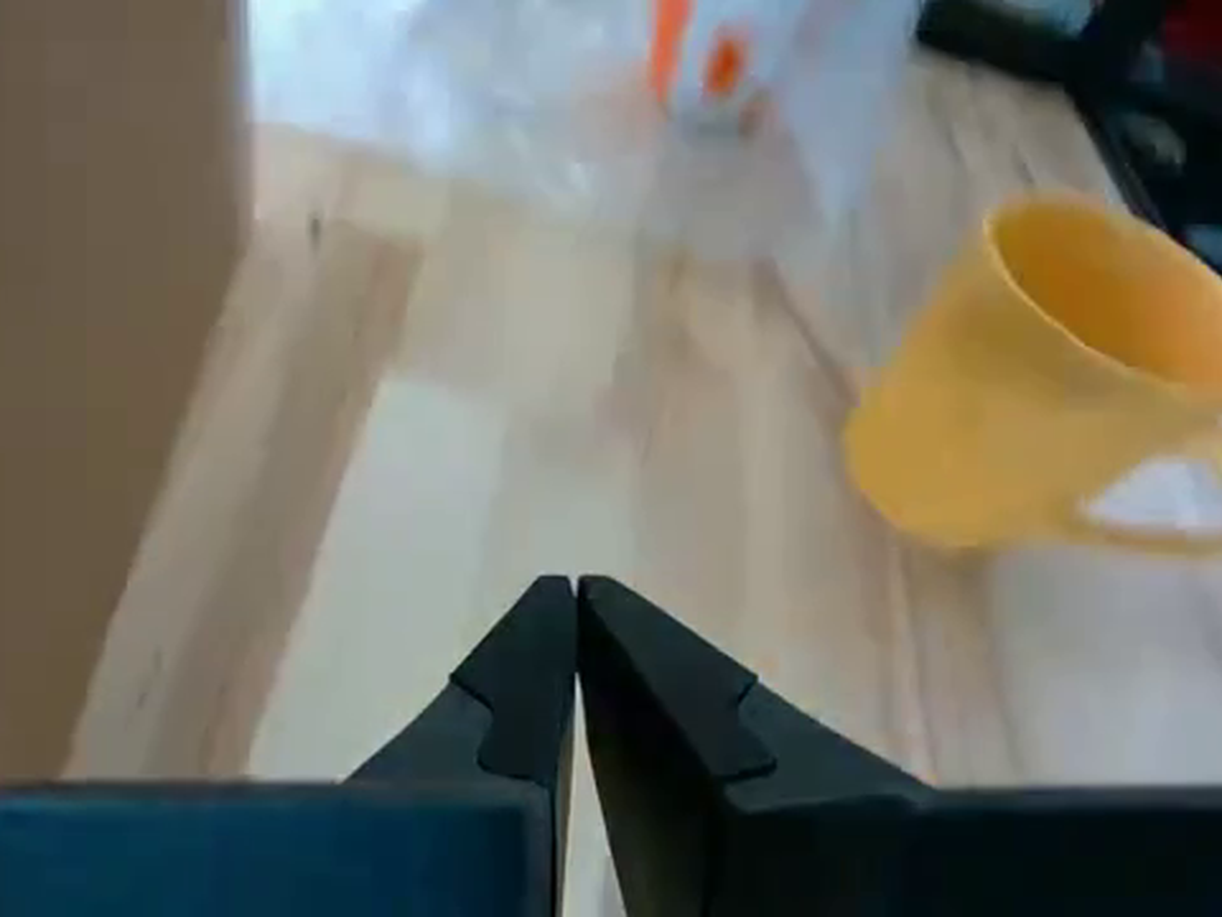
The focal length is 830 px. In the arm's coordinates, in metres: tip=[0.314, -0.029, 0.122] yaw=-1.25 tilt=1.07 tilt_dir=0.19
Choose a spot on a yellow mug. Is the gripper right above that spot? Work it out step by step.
Yellow mug: at (1085, 355)
Spot straight below the gripper: (435, 849)
Gap right in the picture ≈ 0.151 m
Gap up in the picture ≈ 0.107 m
Picture right, in the arm's axes = (cos(yaw), sin(yaw)) = (cos(-1.25), sin(-1.25)) = (0.315, -0.949)
Picture up, in the arm's axes = (-sin(yaw), cos(yaw)) = (0.949, 0.315)
Move = gap right × picture right + gap up × picture up = 0.151 × (0.315, -0.949) + 0.107 × (0.949, 0.315) = (0.149, -0.110) m
Target = tip + move = (0.314, -0.029) + (0.149, -0.110) = (0.463, -0.139) m
Distance to move = √(0.149² + (-0.110)²) = 0.185 m
Lined up (within 0.02 m)? 0.185 ≥ 0.02, so no
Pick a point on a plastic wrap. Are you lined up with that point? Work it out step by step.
Plastic wrap: at (490, 87)
Spot straight below the gripper: (435, 849)
Gap right in the picture ≈ 0.002 m
Gap up in the picture ≈ 0.322 m
Picture right, in the arm's axes = (cos(yaw), sin(yaw)) = (cos(-1.25), sin(-1.25)) = (0.315, -0.949)
Picture up, in the arm's axes = (-sin(yaw), cos(yaw)) = (0.949, 0.315)
Move = gap right × picture right + gap up × picture up = 0.002 × (0.315, -0.949) + 0.322 × (0.949, 0.315) = (0.306, 0.100) m
Target = tip + move = (0.314, -0.029) + (0.306, 0.100) = (0.620, 0.071) m
Distance to move = √(0.306² + 0.100²) = 0.322 m
Lined up (within 0.02 m)? 0.322 ≥ 0.02, so no
